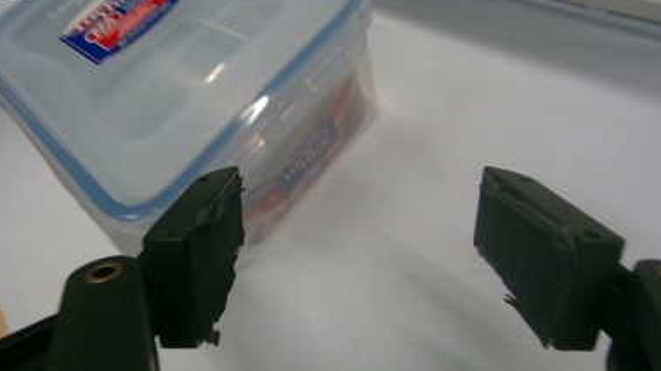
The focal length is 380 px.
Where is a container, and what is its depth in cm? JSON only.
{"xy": [177, 75], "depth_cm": 14.0}
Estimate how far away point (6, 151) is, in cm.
26.0
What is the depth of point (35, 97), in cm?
15.5
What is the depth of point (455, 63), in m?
0.199
